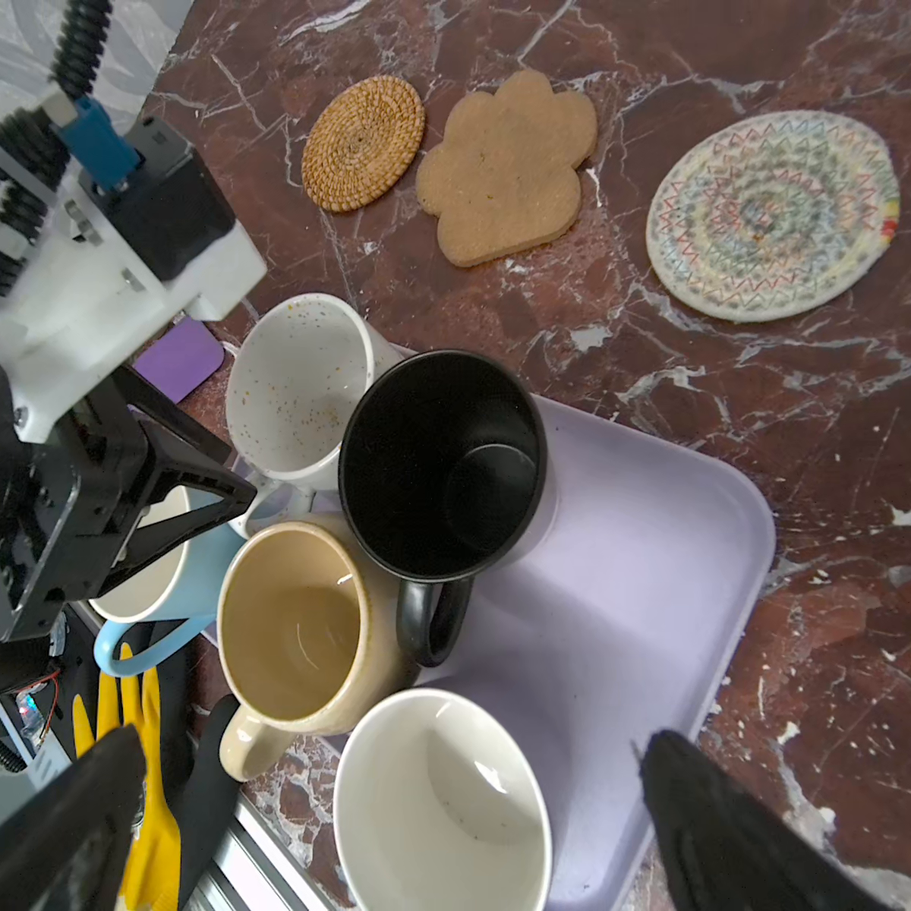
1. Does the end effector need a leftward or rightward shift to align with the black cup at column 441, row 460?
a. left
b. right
b
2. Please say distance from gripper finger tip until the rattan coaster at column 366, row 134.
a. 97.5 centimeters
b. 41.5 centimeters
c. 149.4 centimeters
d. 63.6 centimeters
b
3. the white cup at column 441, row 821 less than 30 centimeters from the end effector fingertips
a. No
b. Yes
b
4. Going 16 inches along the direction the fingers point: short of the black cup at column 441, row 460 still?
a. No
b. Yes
a
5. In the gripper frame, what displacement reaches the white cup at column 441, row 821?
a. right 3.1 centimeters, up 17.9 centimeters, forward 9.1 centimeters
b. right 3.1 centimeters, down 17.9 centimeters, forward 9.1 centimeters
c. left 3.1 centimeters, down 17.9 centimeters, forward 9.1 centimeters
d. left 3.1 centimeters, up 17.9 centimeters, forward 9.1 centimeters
b
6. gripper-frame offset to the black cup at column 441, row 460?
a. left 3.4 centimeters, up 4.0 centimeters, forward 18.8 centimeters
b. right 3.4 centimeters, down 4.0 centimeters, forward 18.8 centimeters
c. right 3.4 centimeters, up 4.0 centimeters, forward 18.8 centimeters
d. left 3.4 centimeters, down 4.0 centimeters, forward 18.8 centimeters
b
